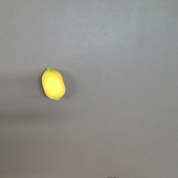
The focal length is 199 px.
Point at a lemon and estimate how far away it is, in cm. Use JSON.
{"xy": [53, 83], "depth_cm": 53.1}
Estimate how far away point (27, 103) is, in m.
0.604
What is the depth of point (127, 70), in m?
0.577
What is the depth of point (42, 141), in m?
0.637
